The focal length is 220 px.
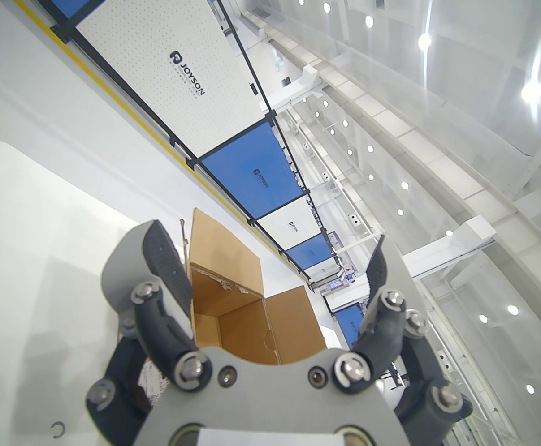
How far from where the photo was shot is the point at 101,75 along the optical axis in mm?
1739

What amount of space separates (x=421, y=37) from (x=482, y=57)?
1.276 m

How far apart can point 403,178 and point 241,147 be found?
4895 millimetres

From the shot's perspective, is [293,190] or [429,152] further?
[429,152]

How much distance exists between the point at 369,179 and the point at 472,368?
19.556ft

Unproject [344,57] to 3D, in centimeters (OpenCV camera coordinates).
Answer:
(213.4, -478.7, 601.5)

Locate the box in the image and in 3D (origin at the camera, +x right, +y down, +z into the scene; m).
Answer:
[250,313], at (-0.055, 0.255, 0.598)

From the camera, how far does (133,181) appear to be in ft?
5.093

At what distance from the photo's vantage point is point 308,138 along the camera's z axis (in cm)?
760.9

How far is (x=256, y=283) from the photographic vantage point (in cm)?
58.5

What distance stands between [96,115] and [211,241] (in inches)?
68.35

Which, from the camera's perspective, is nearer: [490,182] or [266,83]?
[490,182]

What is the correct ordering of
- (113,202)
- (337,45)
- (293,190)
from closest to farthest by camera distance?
(113,202)
(293,190)
(337,45)

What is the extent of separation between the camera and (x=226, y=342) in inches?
23.08

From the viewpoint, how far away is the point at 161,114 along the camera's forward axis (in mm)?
2113

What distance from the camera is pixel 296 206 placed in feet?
11.933

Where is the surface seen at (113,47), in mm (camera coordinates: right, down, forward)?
(-1273, -1415, 1634)

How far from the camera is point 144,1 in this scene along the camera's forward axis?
1474mm
